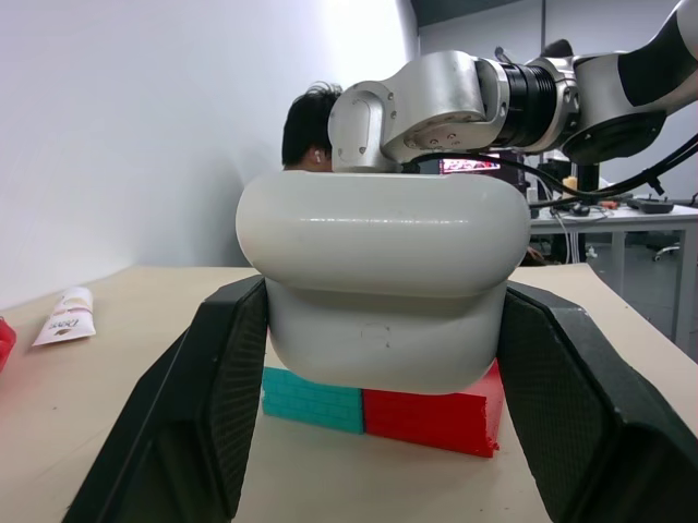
Query: Which is the far one, the spot at pixel column 332, row 241 or the spot at pixel column 339, row 399? Answer in JSON.
Result: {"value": "spot at pixel column 339, row 399"}
Query: Along the viewing direction, how far away is the spot at pixel column 563, row 316? [centimeters] Answer in JSON.
Result: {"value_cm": 7.3}
Query: Range to the spot at pixel column 317, row 438? [centimeters] Answer in JSON.
Result: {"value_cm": 27.4}
Query: Camera-to-spot at pixel column 414, row 363 range? [centimeters] Answer in JSON.
Result: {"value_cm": 8.7}
Query: What's the camera depth reading for the spot at pixel column 447, row 345? [centimeters] Answer in JSON.
Result: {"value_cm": 8.5}
Query: From where this photo was taken, how far away is the spot at pixel column 522, row 438? [centimeters] Answer in JSON.
Result: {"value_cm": 8.0}
